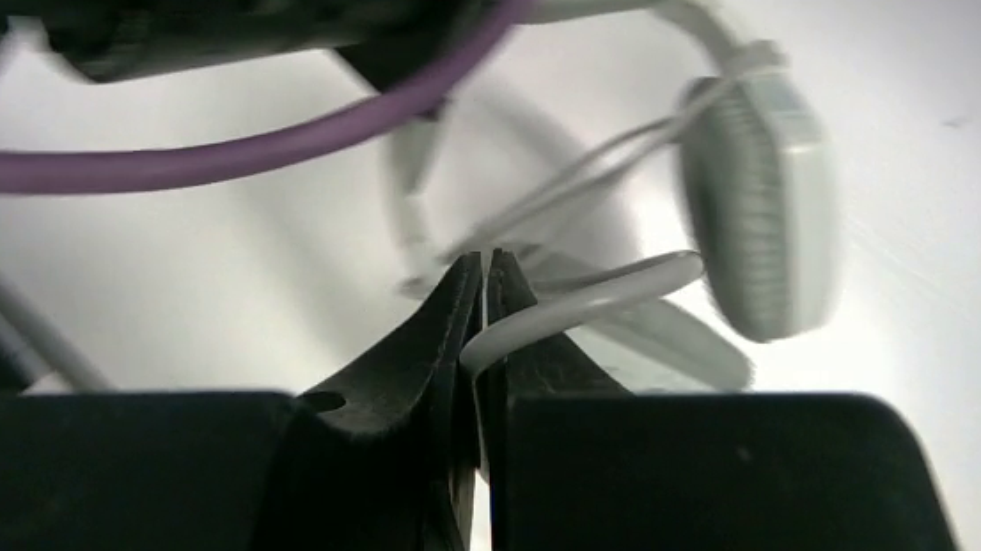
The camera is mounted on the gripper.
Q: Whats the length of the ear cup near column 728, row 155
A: 4 inches
